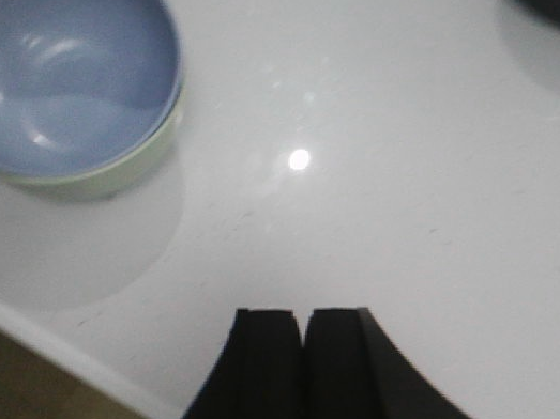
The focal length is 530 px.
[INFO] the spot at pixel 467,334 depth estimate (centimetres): 30.6
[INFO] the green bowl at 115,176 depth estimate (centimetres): 31.0
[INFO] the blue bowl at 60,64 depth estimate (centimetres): 36.3
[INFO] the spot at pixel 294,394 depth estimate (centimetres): 8.5
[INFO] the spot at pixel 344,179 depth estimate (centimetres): 35.4
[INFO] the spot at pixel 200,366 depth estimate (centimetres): 29.6
